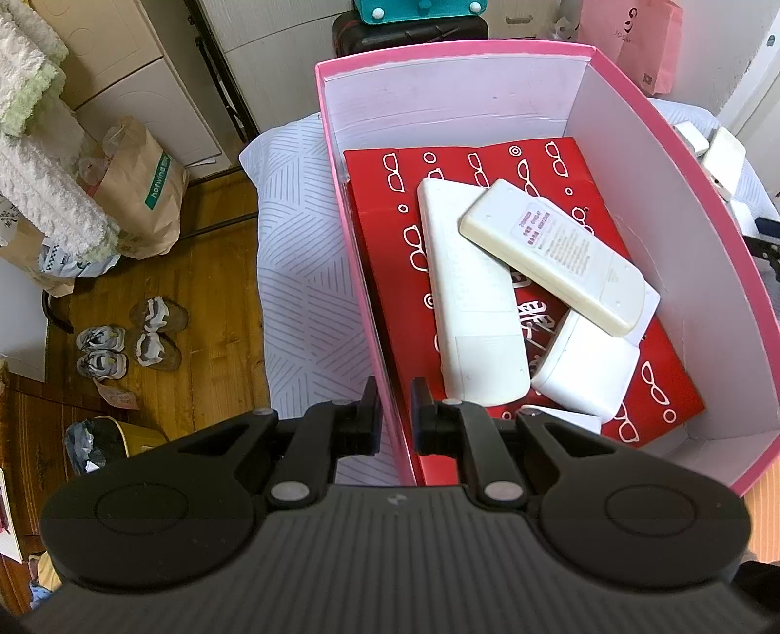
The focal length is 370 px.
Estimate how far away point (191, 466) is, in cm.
6.0
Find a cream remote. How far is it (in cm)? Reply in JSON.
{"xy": [475, 307], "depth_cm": 20.1}
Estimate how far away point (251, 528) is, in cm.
4.8
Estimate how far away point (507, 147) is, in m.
0.271
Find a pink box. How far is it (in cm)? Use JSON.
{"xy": [491, 91], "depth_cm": 23.1}
